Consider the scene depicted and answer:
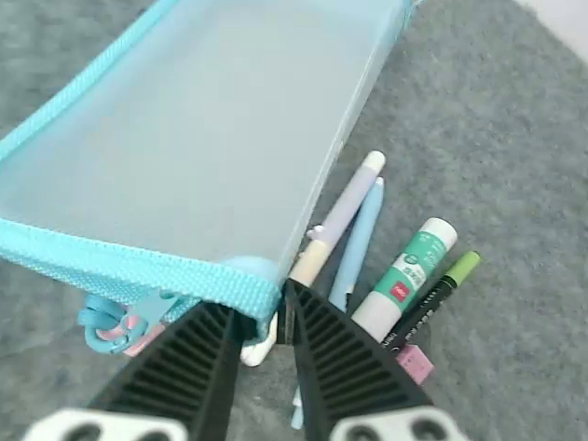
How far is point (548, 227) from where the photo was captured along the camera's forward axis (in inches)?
10.83

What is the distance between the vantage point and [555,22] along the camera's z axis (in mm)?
331

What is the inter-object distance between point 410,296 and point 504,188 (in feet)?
0.370

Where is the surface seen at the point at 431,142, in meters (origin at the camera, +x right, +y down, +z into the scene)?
(0.089, -0.051, 0.271)

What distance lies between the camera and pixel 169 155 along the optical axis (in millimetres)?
181

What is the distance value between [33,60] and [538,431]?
33.8 centimetres

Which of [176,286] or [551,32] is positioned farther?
[551,32]

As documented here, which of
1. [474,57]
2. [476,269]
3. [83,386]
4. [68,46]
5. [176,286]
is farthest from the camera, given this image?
[474,57]

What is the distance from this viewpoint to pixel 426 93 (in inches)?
11.05

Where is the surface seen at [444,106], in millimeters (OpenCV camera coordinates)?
(101, -76, 282)

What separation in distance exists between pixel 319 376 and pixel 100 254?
7.4cm

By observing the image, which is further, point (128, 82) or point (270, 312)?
point (128, 82)

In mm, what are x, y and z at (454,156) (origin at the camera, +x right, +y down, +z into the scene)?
(104, -42, 272)

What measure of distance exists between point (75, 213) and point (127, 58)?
8.6 cm

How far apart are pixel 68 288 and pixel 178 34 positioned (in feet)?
0.444

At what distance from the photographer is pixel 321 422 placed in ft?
0.259

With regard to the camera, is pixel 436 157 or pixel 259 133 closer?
pixel 259 133

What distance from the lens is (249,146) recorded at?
0.188 meters

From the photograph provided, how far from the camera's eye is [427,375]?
0.227m

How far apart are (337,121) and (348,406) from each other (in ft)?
0.476

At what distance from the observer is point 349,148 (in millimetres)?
254

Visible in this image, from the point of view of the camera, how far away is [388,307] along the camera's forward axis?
214 mm

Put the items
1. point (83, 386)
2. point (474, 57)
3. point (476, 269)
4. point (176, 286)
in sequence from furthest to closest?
point (474, 57), point (476, 269), point (83, 386), point (176, 286)
